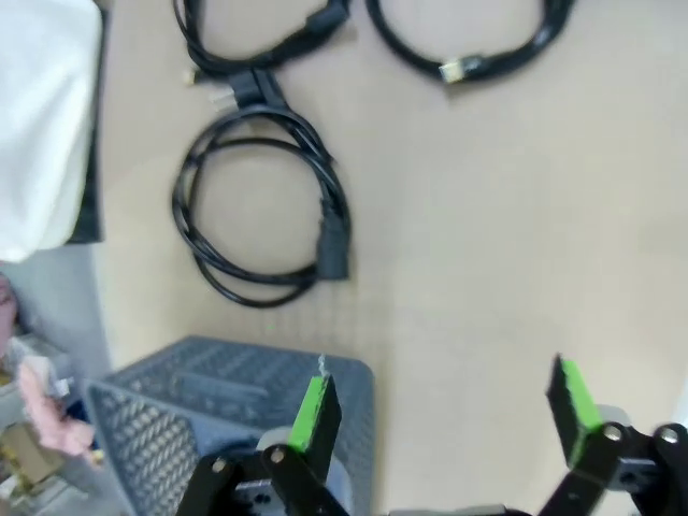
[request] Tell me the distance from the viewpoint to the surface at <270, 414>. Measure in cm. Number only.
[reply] 23.1
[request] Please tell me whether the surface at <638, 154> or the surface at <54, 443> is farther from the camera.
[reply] surface at <54, 443>
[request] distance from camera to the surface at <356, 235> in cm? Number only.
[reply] 29.9
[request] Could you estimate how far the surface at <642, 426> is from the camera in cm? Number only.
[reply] 26.3
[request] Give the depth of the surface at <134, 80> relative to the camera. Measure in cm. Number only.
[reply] 32.5
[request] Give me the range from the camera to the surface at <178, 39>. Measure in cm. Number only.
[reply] 30.5
